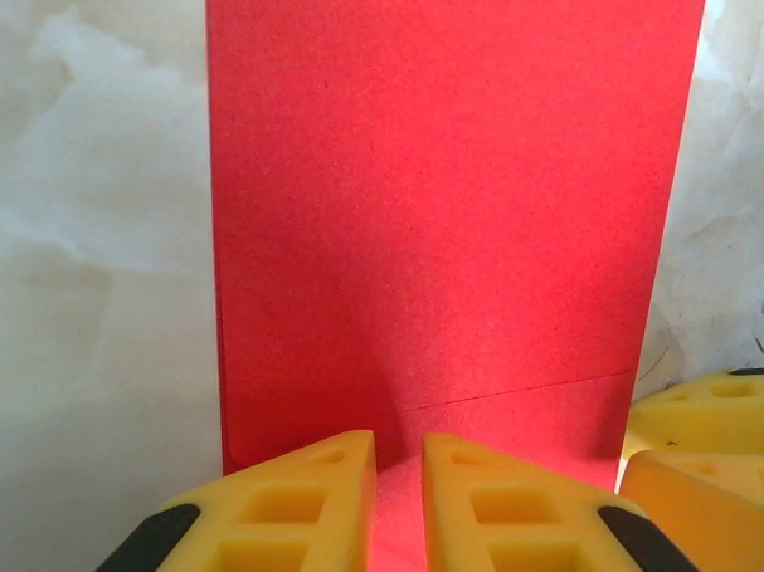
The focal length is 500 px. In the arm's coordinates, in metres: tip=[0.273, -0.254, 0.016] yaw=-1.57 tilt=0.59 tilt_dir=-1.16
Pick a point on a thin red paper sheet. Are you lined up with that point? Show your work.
Thin red paper sheet: pixel (446, 143)
Going straight down, the gripper lands at: (387, 444)
Gap right in the picture ~ 0.011 m
Gap up in the picture ~ 0.057 m
Picture right, in the arm's axes = (cos(yaw), sin(yaw)) = (cos(-1.57), sin(-1.57)) = (0.001, -1.000)
Picture up, in the arm's axes = (-sin(yaw), cos(yaw)) = (1.000, 0.001)
Move = gap right * picture right + gap up * picture up = 0.011 * (0.001, -1.000) + 0.057 * (1.000, 0.001) = (0.057, -0.011) m
Target = tip + move = (0.273, -0.254) + (0.057, -0.011) = (0.330, -0.265) m
Length of the move = sqrt(0.057**2 + (-0.011)**2) = 0.058 m
Lined up (within 0.02 m)? 0.058 >= 0.02, so no
